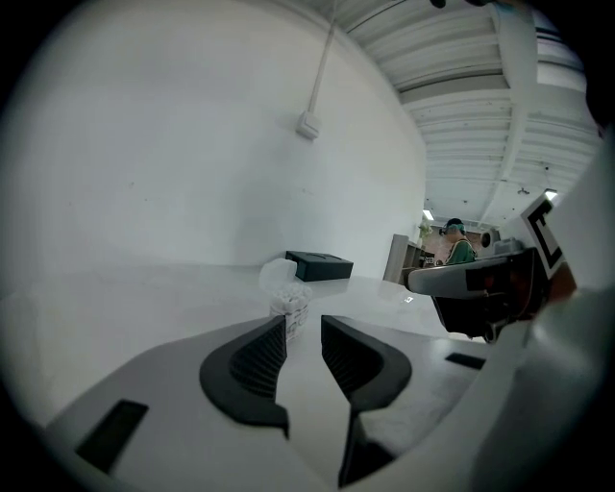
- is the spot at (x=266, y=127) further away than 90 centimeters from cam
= No
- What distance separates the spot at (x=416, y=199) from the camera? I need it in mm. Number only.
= 1433
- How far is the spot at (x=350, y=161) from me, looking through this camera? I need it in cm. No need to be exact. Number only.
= 67
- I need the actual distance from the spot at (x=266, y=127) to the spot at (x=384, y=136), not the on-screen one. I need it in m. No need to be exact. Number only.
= 0.91
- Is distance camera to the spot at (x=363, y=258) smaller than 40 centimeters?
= No
